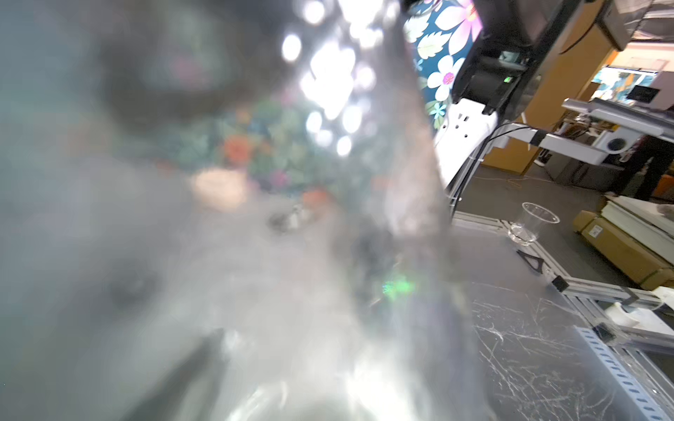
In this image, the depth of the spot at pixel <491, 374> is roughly 394 millimeters.
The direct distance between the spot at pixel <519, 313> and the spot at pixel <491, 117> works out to 431 millimeters.
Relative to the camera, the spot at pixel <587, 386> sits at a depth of 414 millimeters.
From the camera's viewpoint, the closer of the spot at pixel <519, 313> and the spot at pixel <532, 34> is the spot at pixel <532, 34>.
